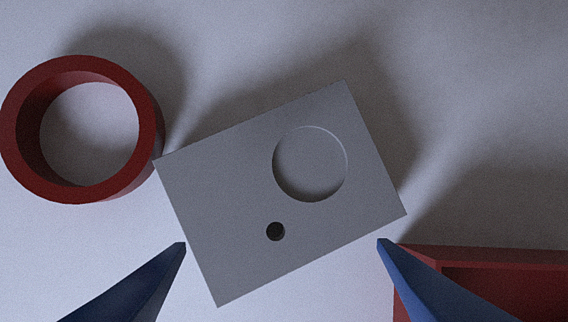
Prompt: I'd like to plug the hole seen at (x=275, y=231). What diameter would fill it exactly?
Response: 12 millimetres

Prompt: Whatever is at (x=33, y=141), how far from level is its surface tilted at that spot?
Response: 90°

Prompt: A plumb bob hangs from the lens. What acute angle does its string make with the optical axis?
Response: 7°

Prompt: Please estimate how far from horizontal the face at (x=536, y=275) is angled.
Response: 0°

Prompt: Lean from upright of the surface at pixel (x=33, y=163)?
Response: 0°

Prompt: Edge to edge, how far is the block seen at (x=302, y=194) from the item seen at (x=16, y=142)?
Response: 5 millimetres

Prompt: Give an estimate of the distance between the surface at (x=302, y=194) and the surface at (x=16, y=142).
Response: 185 millimetres

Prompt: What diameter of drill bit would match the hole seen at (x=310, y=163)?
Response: 50 millimetres

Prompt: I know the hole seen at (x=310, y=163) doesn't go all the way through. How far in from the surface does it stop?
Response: 4 millimetres

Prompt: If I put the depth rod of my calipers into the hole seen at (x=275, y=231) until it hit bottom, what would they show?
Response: 15 millimetres

